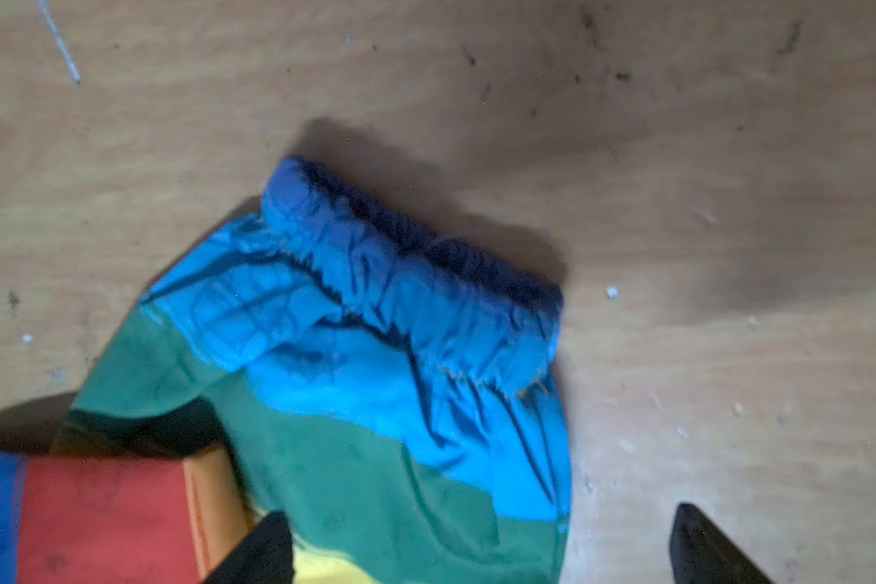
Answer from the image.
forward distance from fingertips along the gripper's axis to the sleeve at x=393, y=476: 3 centimetres
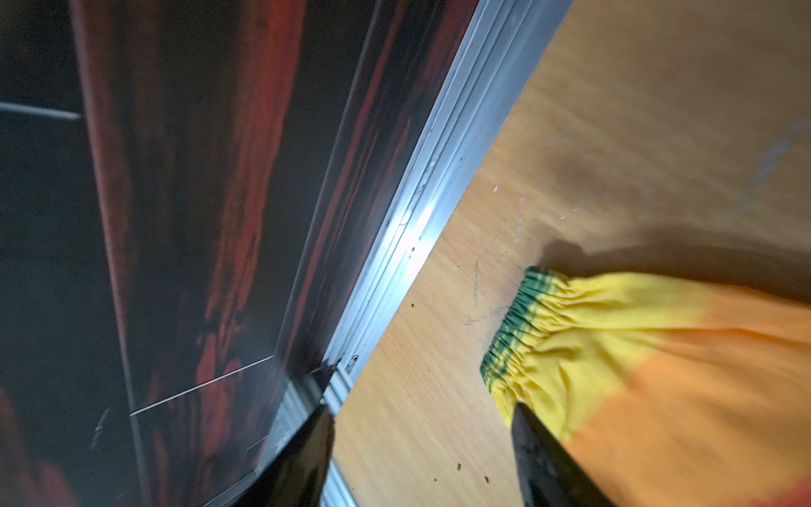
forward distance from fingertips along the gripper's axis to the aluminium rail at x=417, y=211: 15 centimetres
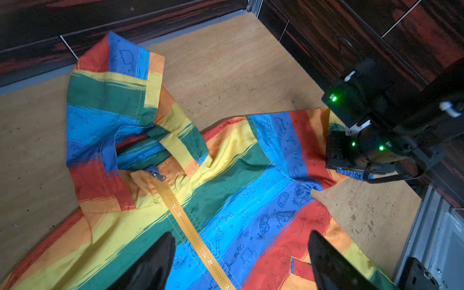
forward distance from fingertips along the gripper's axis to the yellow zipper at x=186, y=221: 13 centimetres
